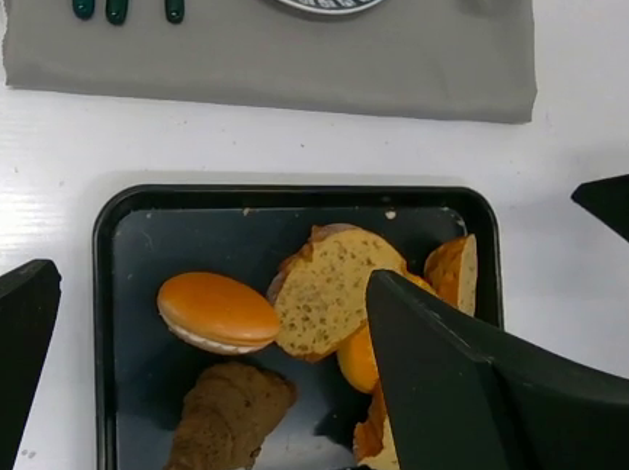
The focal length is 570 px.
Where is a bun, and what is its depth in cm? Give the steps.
Location: (214, 312)
Endpoints: (160, 291), (275, 337)
Span in the image = sqrt((275 - 160)**2 + (337 - 291)**2) = 124 px
True span ~ 8.3 cm
Distance from the camera = focal length * true span / span in the image = 570 * 8.3 / 124 = 38.2 cm
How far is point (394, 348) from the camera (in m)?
0.125
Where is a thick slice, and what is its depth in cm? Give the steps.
Location: (451, 269)
Endpoints: (426, 275), (477, 275)
Span in the image = 477 - 426 = 51 px
True span ~ 4.1 cm
Distance from the camera = focal length * true span / span in the image = 570 * 4.1 / 51 = 45.8 cm
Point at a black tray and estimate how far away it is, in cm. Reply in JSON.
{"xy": [156, 232], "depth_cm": 40.8}
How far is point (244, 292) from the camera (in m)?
0.393
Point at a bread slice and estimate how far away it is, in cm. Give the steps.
Location: (321, 283)
Endpoints: (283, 347), (370, 233)
Span in the image = sqrt((370 - 283)**2 + (347 - 233)**2) = 143 px
True span ~ 10.5 cm
Distance from the camera = focal length * true span / span in the image = 570 * 10.5 / 143 = 41.9 cm
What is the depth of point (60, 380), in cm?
38.0
